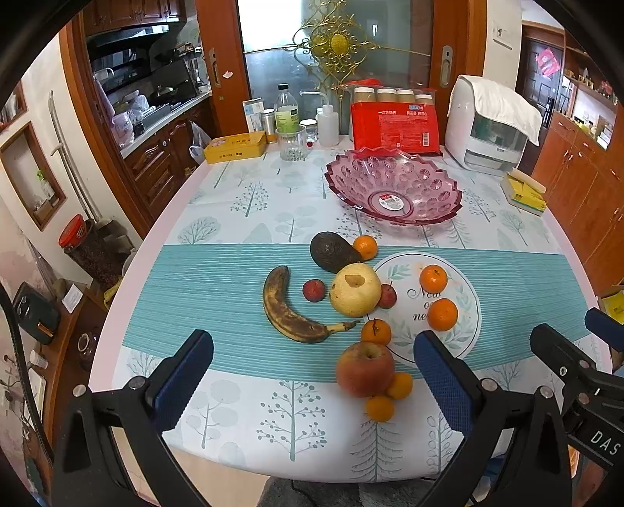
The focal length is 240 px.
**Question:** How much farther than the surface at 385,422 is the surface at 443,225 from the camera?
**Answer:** 19.9 centimetres.

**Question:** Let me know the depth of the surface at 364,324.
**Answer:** 29.8 centimetres.

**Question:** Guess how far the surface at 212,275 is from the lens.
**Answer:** 38.7 centimetres.

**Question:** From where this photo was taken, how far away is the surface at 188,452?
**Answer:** 20.9 centimetres.

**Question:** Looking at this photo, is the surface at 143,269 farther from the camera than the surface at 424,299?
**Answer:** Yes.

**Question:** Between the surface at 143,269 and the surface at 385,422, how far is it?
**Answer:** 50.1 centimetres.

